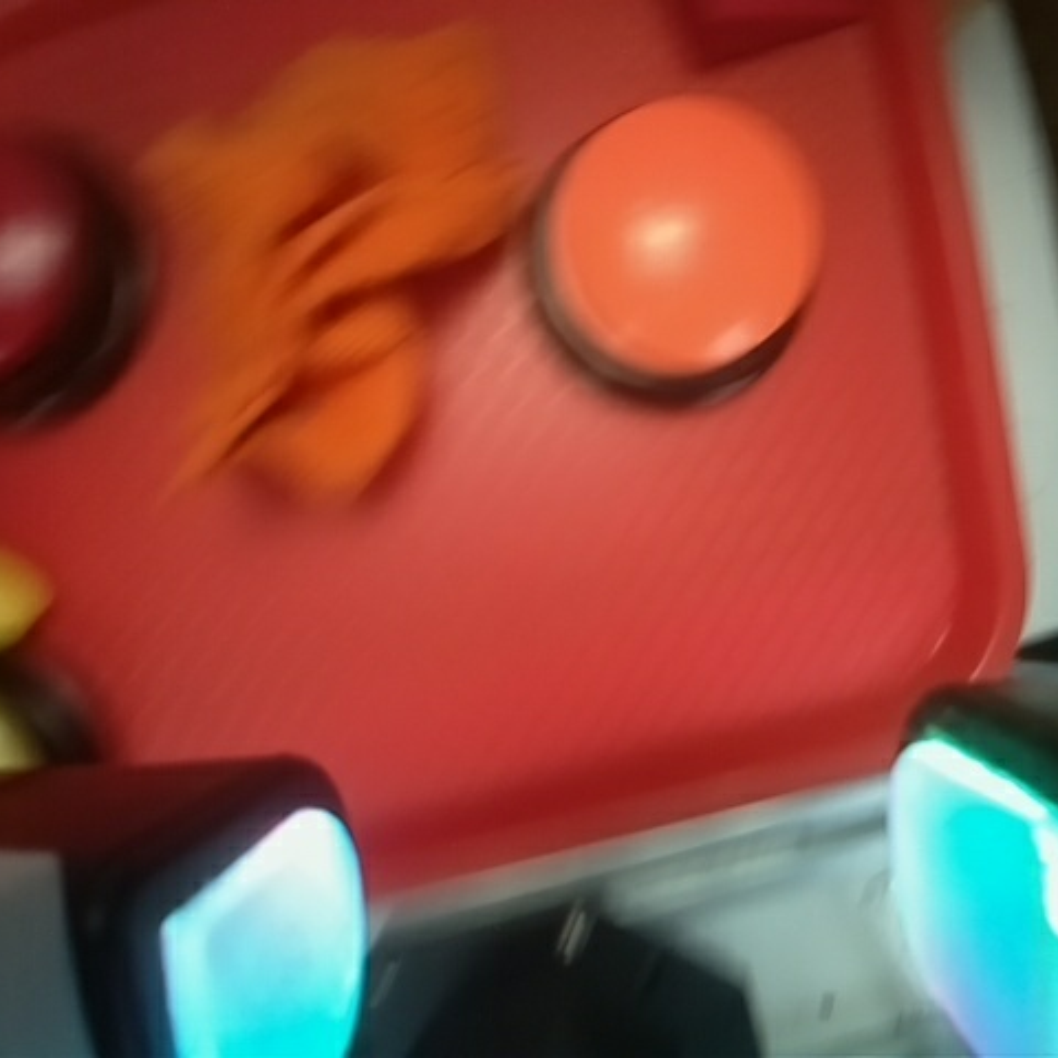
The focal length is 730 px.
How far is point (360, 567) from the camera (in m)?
0.220
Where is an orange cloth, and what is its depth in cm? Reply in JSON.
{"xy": [364, 177], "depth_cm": 16.9}
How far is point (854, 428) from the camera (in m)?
0.236
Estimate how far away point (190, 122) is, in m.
0.204
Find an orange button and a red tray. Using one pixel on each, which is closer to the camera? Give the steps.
Orange button: pixel (682, 214), depth: about 18.4 cm
Red tray: pixel (609, 616), depth: about 23.1 cm
Depths: 18.4 < 23.1
Answer: orange button
